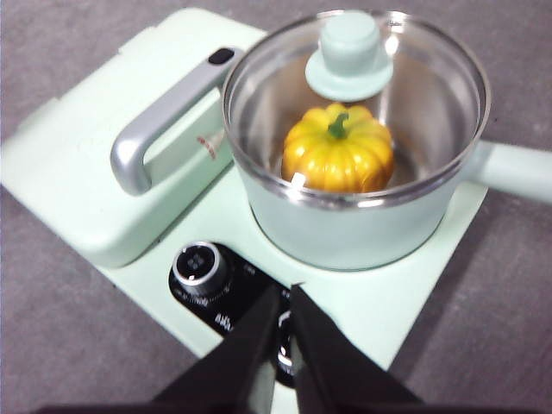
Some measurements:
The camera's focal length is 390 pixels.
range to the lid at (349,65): 8.1 in
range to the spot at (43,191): 11.7 in
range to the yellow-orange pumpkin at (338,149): 10.4 in
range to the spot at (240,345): 3.4 in
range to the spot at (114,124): 12.8 in
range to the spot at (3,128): 18.8 in
